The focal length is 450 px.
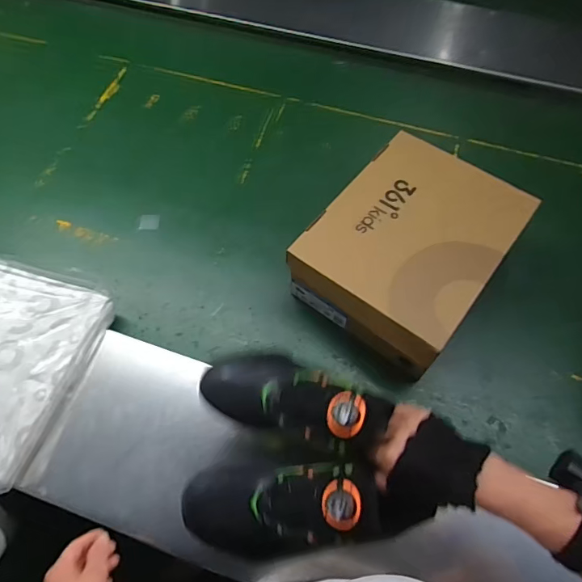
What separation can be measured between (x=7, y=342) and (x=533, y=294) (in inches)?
34.59

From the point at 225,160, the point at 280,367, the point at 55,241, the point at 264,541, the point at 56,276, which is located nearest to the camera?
the point at 264,541

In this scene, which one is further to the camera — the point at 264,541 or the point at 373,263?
the point at 373,263

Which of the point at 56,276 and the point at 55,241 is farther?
the point at 55,241

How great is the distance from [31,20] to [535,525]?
4.717ft

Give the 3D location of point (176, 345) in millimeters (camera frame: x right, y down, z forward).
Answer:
(-181, 86, 718)

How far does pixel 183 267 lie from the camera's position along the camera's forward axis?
78.8 centimetres

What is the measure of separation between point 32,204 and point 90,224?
4.66 inches

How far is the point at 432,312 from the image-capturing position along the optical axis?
0.607 meters

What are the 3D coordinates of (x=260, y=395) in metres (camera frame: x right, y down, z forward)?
(-0.034, 0.118, 0.511)

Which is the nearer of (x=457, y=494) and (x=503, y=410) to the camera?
(x=457, y=494)

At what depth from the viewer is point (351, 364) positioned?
70.4cm

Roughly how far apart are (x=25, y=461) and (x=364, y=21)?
64.57 inches

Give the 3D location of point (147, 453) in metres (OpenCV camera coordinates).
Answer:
(-0.197, 0.222, 0.623)

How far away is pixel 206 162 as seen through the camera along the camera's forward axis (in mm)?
902

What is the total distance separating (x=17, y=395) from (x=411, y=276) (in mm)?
556

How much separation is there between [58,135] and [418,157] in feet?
2.345

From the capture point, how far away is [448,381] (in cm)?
66.8

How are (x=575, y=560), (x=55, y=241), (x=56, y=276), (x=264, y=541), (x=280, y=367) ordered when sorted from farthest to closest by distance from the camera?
(x=55, y=241) > (x=56, y=276) > (x=280, y=367) > (x=264, y=541) > (x=575, y=560)

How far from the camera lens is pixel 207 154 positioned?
0.916 meters

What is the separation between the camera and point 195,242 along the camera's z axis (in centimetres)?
80.7

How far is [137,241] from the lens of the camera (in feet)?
2.679

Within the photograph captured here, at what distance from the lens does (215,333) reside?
2.387 ft
